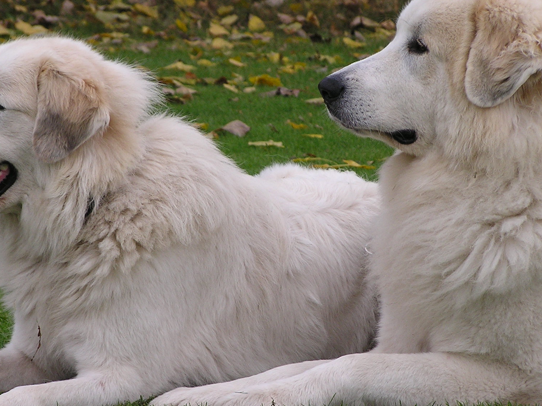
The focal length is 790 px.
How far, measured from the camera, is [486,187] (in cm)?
330

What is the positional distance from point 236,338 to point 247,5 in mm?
10522

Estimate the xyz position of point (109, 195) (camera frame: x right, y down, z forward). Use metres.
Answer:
(-0.77, -0.04, 3.72)

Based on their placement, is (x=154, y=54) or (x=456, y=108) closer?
(x=456, y=108)

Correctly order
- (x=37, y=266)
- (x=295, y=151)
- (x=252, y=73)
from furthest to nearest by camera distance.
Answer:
(x=252, y=73) → (x=295, y=151) → (x=37, y=266)

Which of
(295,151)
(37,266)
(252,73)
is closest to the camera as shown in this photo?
(37,266)

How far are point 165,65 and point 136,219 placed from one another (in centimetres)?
750

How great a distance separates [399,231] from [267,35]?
962 centimetres

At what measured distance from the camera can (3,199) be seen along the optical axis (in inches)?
146

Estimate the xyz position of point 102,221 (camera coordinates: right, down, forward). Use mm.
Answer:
(-796, 89, 3701)

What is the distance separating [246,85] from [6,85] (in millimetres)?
6644

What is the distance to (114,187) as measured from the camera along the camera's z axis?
370 cm

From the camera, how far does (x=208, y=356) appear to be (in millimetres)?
3837

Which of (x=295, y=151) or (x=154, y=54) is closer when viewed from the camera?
(x=295, y=151)

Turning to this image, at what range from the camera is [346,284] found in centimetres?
432

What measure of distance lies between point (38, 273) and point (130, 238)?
0.54m

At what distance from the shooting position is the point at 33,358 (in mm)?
3860

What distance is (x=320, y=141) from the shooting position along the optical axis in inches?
322

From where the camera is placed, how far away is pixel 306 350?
4.14 meters

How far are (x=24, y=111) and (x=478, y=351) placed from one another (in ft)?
7.52

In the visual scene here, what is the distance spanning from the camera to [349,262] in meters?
4.36

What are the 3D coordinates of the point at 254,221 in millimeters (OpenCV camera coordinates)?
(-88, 96, 4062)

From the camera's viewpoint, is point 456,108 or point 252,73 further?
point 252,73
